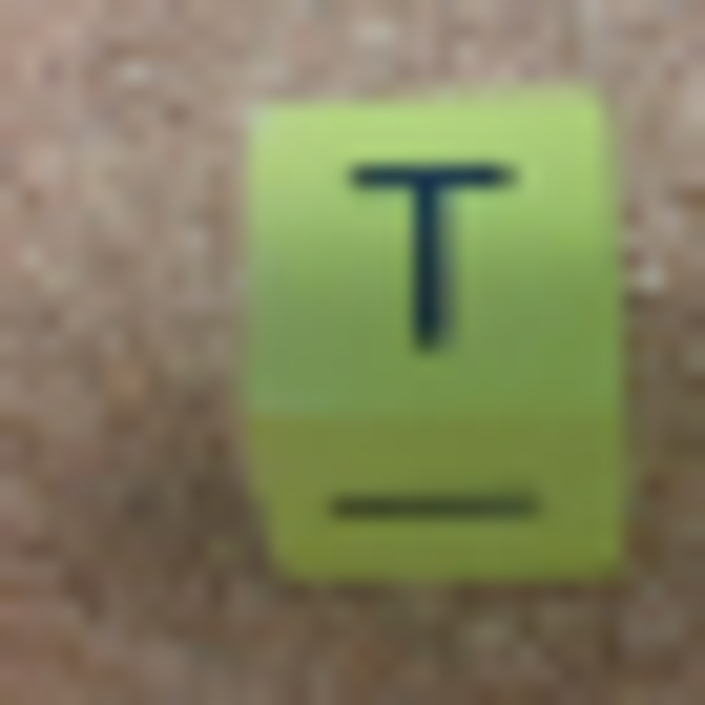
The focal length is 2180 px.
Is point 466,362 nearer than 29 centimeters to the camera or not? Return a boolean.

True

